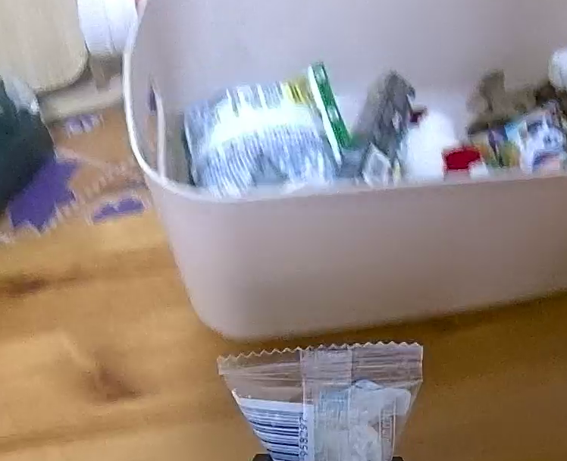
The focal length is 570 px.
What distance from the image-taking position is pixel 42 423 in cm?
26.1

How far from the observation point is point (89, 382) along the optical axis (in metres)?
0.28

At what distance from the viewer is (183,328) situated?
11.49 inches

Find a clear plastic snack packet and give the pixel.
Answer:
(333, 423)

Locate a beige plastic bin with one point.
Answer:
(408, 249)

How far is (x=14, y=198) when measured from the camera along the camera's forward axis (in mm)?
369

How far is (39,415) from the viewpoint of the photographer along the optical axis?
0.869ft

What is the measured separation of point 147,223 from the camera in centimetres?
34.3

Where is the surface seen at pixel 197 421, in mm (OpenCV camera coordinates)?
(-42, 89, 256)

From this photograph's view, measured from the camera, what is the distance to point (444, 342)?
29.7 centimetres

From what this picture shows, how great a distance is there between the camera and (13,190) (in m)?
0.36

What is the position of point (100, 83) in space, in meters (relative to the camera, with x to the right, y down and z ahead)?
(-0.145, -0.122, 0.427)
